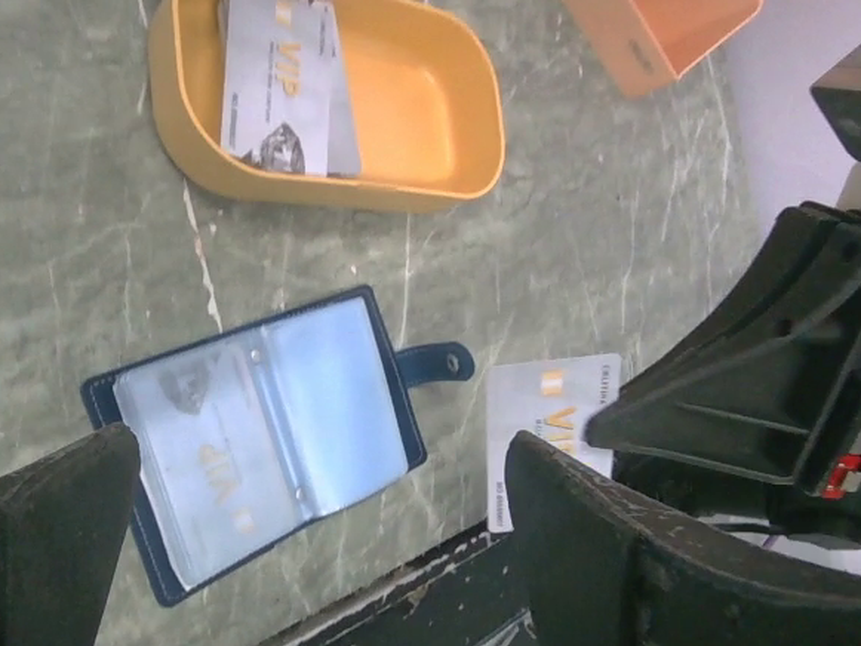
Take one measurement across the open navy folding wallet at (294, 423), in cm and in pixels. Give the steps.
Actual span ≈ 9.9 cm
Opposite edges: (256, 321), (328, 514)
Apparent span = sqrt((328 - 256)^2 + (514 - 321)^2) = 206 px
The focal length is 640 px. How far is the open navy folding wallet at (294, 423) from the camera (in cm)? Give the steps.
Distance from the camera = focal length * actual span / apparent span = 640 * 9.9 / 206 = 30.8 cm
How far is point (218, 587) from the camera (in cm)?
29.0
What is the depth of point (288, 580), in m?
0.31
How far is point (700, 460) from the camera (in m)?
0.26
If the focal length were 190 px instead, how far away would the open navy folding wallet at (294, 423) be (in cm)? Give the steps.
Distance from the camera = focal length * actual span / apparent span = 190 * 9.9 / 206 = 9.1 cm
